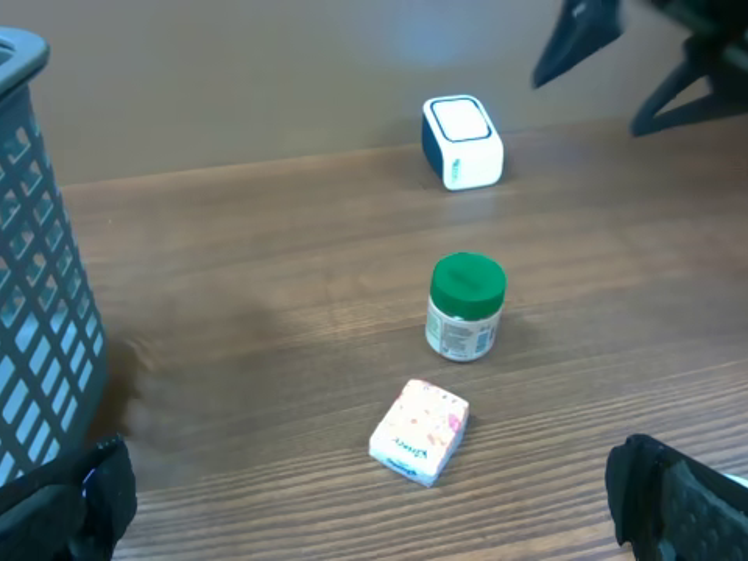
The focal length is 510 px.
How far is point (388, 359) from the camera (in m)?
0.484
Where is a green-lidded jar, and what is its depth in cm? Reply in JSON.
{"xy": [466, 306], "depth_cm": 43.1}
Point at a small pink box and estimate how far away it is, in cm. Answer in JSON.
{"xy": [423, 432], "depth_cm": 39.8}
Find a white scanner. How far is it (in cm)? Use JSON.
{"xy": [463, 142], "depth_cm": 68.0}
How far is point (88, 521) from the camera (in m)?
0.082
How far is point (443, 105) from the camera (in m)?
0.715
